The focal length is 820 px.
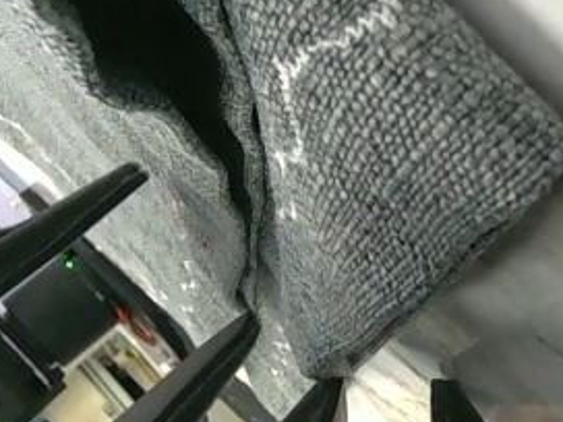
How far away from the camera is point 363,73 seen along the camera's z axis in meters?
0.066

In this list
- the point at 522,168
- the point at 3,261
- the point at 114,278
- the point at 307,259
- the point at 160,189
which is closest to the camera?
the point at 522,168

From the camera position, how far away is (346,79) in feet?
0.221

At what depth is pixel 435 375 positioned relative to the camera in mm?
146

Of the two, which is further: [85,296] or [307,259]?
[85,296]

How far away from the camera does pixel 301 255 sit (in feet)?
0.324

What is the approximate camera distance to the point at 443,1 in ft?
0.210

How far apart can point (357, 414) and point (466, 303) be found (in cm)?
13.2

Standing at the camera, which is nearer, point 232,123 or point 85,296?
point 232,123

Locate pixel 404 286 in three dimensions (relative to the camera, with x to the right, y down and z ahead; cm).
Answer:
(1.2, 0.8, 8.1)

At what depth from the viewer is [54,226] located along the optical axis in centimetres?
15.9

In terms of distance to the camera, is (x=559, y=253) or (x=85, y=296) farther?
(x=85, y=296)

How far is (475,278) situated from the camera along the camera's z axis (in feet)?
0.338

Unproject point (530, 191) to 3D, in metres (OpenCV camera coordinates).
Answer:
(0.020, -0.002, 0.063)

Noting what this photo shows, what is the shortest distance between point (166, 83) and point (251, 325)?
2.93 inches

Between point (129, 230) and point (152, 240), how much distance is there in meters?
0.028

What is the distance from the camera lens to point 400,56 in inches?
2.53

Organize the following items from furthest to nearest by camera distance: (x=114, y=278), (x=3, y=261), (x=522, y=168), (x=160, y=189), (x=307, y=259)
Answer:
(x=114, y=278) → (x=160, y=189) → (x=3, y=261) → (x=307, y=259) → (x=522, y=168)

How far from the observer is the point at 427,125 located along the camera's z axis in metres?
0.065

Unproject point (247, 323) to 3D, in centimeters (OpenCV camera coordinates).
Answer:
(-0.7, 2.4, 17.3)

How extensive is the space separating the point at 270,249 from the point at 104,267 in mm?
419

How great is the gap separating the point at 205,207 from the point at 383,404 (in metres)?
0.067
